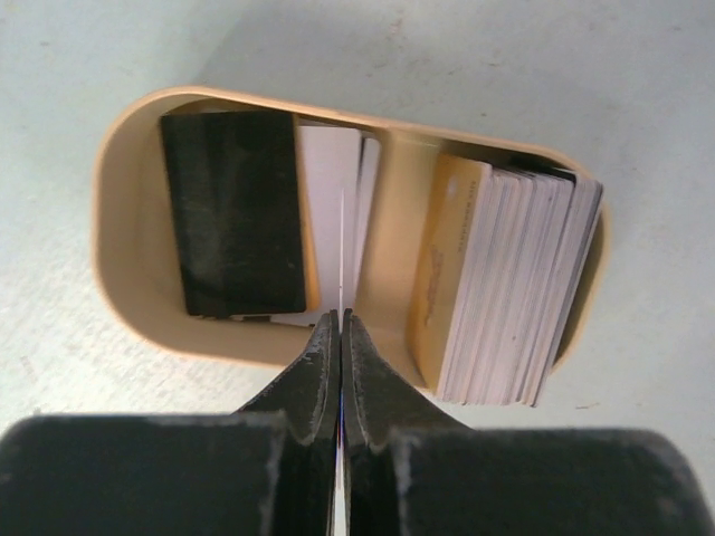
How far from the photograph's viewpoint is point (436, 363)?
0.180 m

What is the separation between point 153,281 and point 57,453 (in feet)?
0.623

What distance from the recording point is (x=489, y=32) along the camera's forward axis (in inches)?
7.62

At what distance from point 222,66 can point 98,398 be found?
6.84 inches

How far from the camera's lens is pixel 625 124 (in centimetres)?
20.6

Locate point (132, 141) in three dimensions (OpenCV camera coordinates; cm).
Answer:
(-8.7, -4.9, 18.3)

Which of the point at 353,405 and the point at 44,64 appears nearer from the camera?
the point at 353,405

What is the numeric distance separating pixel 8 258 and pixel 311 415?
212 mm

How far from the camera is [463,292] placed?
0.165 m

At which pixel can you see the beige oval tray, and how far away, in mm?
(108,212), 181 mm

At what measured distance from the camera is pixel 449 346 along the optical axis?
17.2 centimetres

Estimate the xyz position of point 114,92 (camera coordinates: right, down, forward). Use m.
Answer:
(-0.101, -0.073, 0.196)

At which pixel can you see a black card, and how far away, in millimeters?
[231, 212], 198 millimeters

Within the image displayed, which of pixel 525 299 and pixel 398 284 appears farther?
pixel 398 284

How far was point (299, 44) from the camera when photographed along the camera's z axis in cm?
19.3

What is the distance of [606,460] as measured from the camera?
0.032m

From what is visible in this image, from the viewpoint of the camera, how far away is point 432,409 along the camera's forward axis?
0.077 m

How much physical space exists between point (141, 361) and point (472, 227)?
0.571 ft

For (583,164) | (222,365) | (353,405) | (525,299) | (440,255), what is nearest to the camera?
(353,405)
